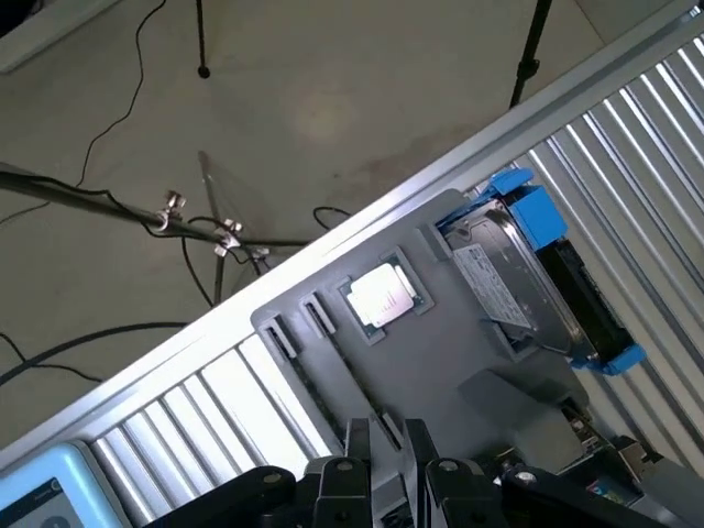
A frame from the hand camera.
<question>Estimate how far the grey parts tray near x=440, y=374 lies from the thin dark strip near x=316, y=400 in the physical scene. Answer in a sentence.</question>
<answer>It comes to 10.5 centimetres.</answer>
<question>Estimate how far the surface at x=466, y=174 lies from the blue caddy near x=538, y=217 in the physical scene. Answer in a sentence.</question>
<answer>It comes to 17.1 centimetres.</answer>
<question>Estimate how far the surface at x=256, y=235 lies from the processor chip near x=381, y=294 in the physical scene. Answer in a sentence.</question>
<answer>It comes to 94.8 centimetres.</answer>
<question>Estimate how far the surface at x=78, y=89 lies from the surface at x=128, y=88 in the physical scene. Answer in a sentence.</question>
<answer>It comes to 14.8 centimetres.</answer>
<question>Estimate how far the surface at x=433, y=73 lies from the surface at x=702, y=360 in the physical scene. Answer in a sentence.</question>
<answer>It comes to 113.2 centimetres.</answer>
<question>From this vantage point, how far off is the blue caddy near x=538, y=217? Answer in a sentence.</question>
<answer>The camera is 21.1 centimetres from the blue caddy near x=538, y=217.</answer>
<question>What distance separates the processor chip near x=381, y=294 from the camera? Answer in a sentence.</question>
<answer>It's about 34.8 centimetres away.</answer>
